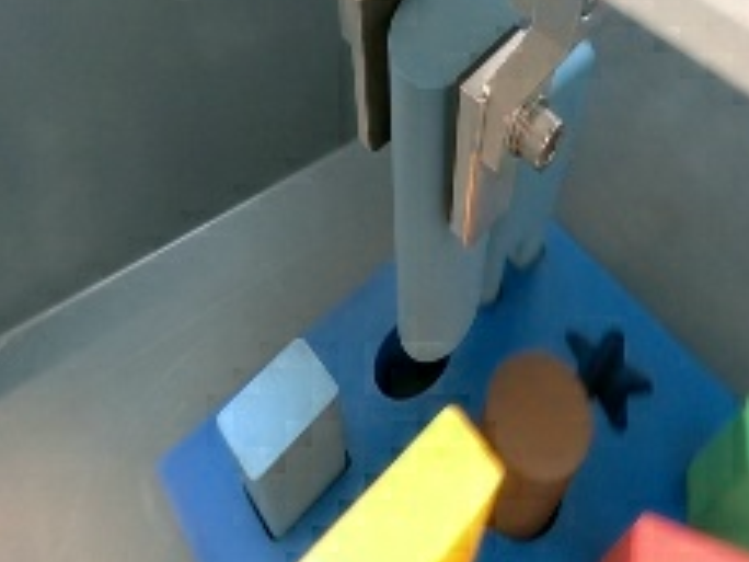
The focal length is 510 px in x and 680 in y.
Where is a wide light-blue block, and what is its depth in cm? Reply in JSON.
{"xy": [284, 432], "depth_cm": 18.6}
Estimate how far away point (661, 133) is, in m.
0.32
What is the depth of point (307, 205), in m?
0.37
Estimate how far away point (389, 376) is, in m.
0.28
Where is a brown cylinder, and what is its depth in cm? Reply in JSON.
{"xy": [537, 415], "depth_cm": 19.3}
